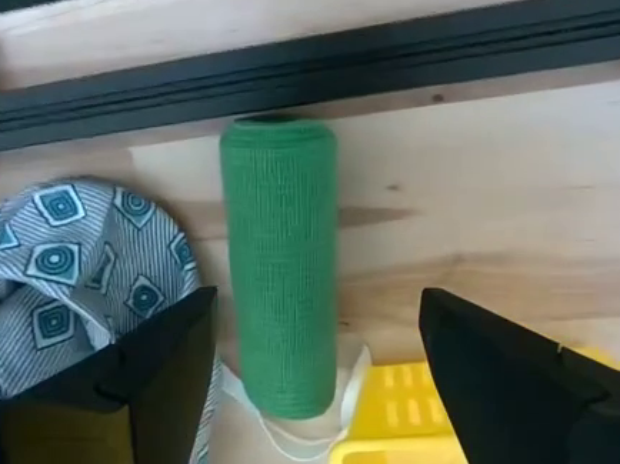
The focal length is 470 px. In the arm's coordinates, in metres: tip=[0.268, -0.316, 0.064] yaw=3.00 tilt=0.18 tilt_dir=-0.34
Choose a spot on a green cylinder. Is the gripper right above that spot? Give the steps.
Green cylinder: pixel (279, 267)
Where the gripper would land: (333, 238)
Offset right in the picture: about -0.016 m
Offset up in the picture: about -0.008 m
Picture right, in the arm's axes = (cos(yaw), sin(yaw)) = (cos(3.00), sin(3.00)) = (-0.990, 0.141)
Picture up, in the arm's axes = (-sin(yaw), cos(yaw)) = (-0.141, -0.990)
Move = offset right * picture right + offset up * picture up = -0.016 * (-0.990, 0.141) + (-0.008) * (-0.141, -0.990) = (0.017, 0.006) m
Target = tip + move = (0.268, -0.316) + (0.017, 0.006) = (0.285, -0.310) m
Length of the move = sqrt(0.017^2 + 0.006^2) = 0.018 m
Lined up (within 0.02 m)? 0.018 < 0.02, so yes
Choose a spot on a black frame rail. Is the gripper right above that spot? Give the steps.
Black frame rail: pixel (319, 67)
Where the gripper would land: (333, 238)
Offset right in the picture: about -0.007 m
Offset up in the picture: about 0.054 m
Picture right, in the arm's axes = (cos(yaw), sin(yaw)) = (cos(3.00), sin(3.00)) = (-0.990, 0.141)
Picture up, in the arm's axes = (-sin(yaw), cos(yaw)) = (-0.141, -0.990)
Move = offset right * picture right + offset up * picture up = -0.007 * (-0.990, 0.141) + 0.054 * (-0.141, -0.990) = (-0.001, -0.054) m
Target = tip + move = (0.268, -0.316) + (-0.001, -0.054) = (0.267, -0.370) m
Length of the move = sqrt((-0.001)^2 + (-0.054)^2) = 0.054 m
Lined up (within 0.02 m)? 0.054 >= 0.02, so no
